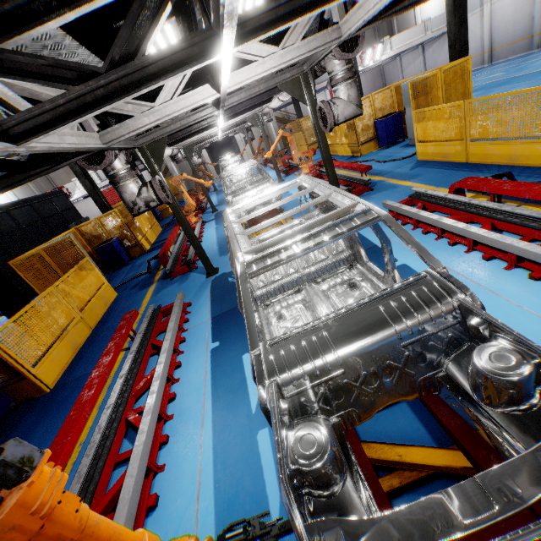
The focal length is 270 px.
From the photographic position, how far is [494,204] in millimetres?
4316

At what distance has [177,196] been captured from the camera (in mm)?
26891

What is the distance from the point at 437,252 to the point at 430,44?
35562mm

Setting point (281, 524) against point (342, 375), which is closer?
point (281, 524)

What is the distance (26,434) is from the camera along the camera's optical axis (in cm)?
456

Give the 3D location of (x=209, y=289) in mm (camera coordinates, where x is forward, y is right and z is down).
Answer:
(6633, -1503, 466)

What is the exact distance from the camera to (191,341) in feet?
16.4

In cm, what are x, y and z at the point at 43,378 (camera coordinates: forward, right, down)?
(544, -456, 217)

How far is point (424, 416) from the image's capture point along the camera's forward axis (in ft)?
8.27

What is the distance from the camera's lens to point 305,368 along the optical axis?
195cm

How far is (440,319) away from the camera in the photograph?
1953mm

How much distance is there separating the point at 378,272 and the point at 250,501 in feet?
9.37

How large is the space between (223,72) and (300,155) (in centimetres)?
928

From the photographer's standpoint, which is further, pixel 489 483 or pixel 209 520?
pixel 209 520

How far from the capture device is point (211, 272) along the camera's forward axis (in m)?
7.29

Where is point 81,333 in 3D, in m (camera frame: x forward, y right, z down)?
(6.87, -4.80, 1.60)

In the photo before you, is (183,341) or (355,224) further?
(183,341)

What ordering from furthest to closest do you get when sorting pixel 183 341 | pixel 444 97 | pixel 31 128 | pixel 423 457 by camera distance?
pixel 444 97
pixel 183 341
pixel 31 128
pixel 423 457

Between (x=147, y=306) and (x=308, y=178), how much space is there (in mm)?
5430

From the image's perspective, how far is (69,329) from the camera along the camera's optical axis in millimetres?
6566

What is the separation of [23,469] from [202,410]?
2739 millimetres

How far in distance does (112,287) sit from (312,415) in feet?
32.6

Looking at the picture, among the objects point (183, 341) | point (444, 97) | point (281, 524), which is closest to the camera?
point (281, 524)
